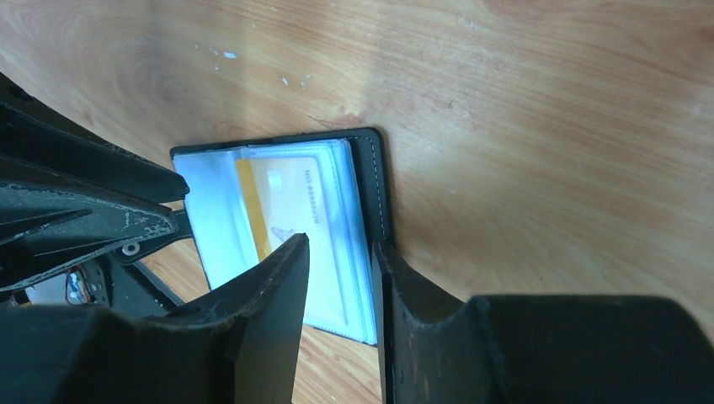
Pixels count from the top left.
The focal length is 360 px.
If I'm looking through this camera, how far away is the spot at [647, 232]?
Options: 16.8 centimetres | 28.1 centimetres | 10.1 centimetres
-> 10.1 centimetres
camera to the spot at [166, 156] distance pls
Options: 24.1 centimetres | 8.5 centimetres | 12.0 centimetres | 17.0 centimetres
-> 24.1 centimetres
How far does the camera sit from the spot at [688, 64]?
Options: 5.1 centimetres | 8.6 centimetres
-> 8.6 centimetres
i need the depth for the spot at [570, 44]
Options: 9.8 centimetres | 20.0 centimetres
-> 9.8 centimetres
